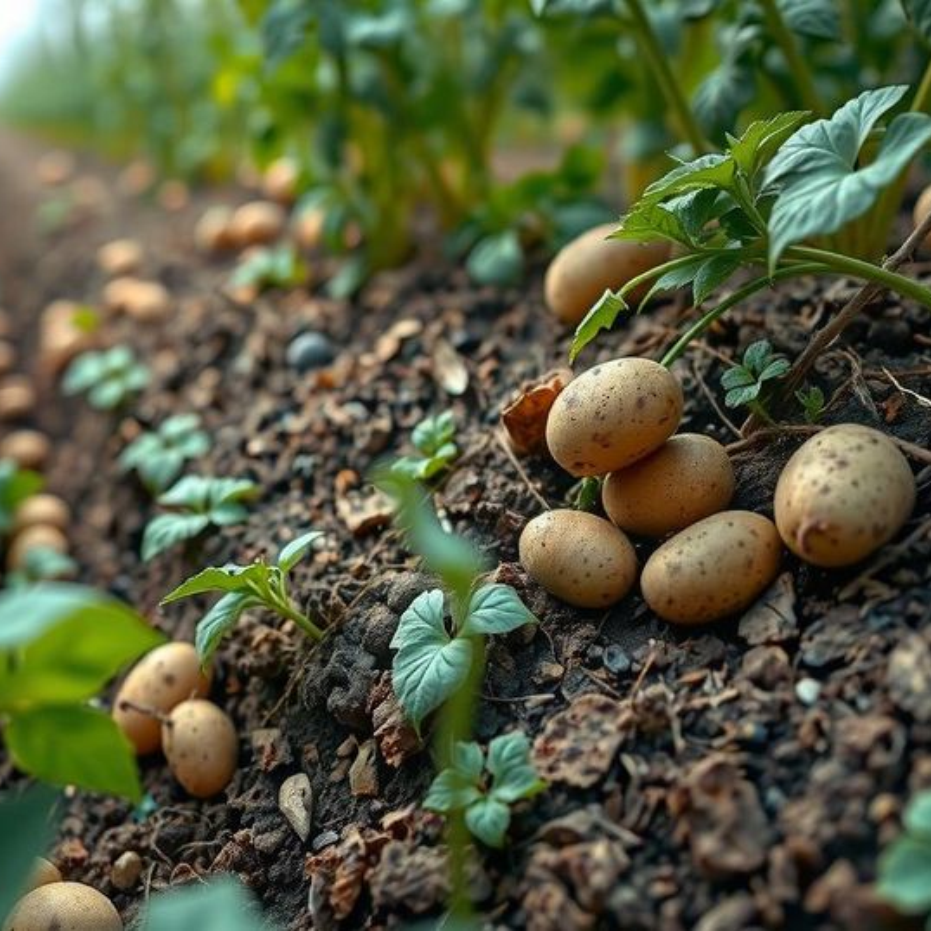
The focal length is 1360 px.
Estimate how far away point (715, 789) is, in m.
0.61
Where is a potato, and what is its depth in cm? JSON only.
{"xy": [843, 495], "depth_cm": 64.3}
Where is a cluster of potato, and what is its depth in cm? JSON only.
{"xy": [694, 500], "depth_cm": 72.4}
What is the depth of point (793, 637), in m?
0.67
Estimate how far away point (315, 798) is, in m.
0.76
